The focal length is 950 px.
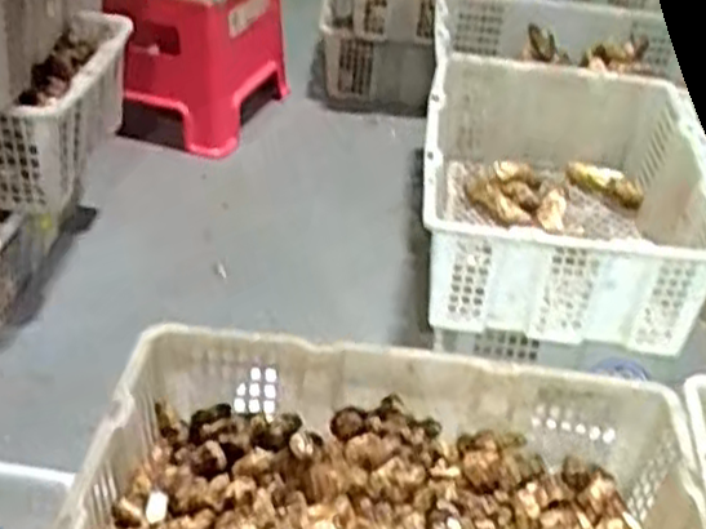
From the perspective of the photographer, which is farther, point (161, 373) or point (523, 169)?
point (523, 169)

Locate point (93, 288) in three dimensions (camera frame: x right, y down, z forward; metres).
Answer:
(-0.381, 0.035, 1.406)

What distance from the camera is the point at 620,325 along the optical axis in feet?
3.679

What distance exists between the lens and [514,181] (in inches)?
54.30

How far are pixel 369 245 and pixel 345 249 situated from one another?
0.046 meters

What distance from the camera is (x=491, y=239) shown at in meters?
1.046

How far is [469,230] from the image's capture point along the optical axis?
41.22 inches

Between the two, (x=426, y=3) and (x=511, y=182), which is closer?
(x=511, y=182)

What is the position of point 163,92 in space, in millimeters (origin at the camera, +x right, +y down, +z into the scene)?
(-340, -309, 1715)

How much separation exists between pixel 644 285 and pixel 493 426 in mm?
306

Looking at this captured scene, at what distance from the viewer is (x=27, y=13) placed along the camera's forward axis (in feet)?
3.724

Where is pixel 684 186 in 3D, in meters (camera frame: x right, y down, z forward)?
(0.434, -0.102, 1.230)

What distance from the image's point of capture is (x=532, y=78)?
1456mm

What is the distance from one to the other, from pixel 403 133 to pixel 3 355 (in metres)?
0.899

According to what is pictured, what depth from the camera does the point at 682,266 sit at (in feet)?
3.456

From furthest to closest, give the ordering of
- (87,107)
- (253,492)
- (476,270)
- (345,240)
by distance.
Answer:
(345,240)
(87,107)
(476,270)
(253,492)

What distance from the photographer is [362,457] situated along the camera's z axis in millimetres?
832

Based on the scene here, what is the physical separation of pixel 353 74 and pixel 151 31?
0.434 meters

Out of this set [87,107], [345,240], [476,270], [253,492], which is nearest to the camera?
[253,492]

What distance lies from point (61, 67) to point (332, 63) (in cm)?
65.1

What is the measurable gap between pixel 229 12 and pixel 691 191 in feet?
2.985

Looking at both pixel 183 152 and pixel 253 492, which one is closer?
pixel 253 492

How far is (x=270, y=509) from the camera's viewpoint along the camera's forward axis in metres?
0.804
